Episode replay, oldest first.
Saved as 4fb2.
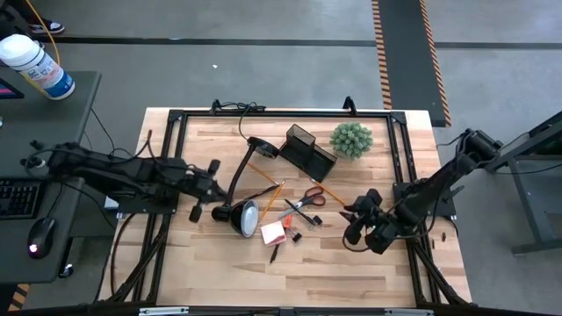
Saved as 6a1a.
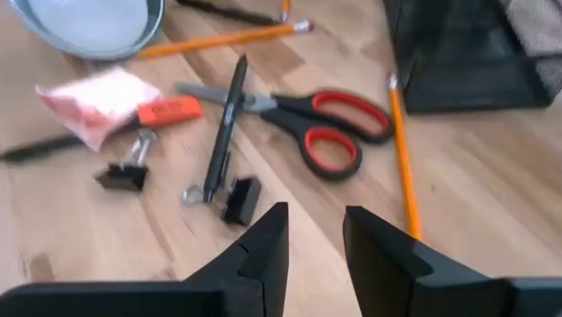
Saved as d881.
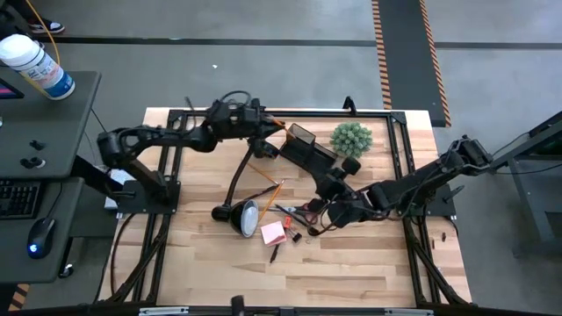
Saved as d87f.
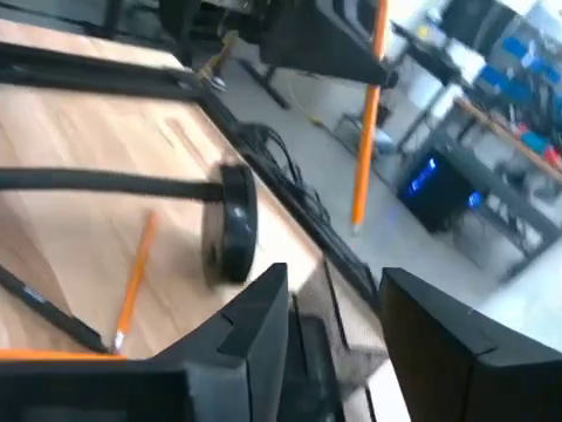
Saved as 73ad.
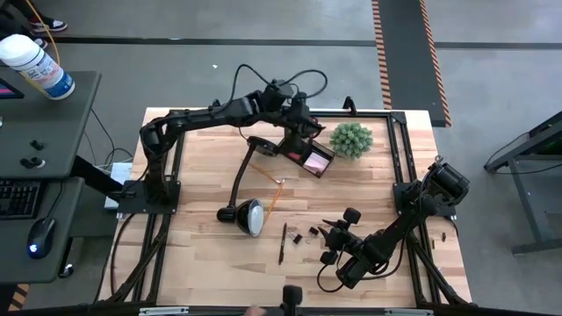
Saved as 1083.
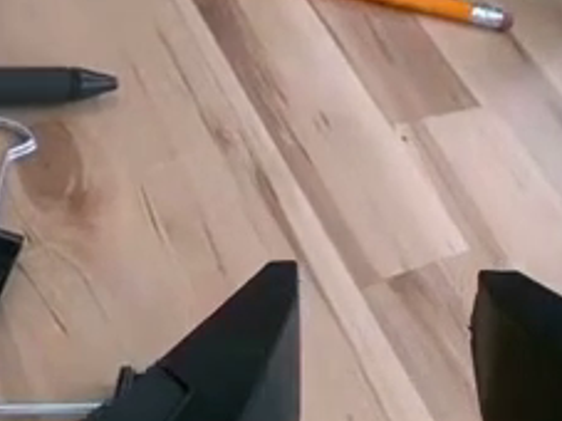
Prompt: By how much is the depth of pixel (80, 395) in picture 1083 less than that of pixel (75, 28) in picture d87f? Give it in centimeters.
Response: 251.0 cm.

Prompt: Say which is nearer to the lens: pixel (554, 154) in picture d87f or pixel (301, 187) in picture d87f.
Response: Pixel (301, 187) in picture d87f.

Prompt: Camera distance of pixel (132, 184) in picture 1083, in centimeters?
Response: 21.4 cm.

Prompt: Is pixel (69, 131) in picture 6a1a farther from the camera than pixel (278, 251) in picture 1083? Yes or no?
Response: Yes.

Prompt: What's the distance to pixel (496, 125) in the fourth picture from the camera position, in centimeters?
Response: 265.8 cm.

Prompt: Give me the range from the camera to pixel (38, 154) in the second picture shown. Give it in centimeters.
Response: 27.0 cm.

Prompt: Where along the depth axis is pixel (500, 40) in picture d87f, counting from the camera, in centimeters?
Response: 278.3 cm.

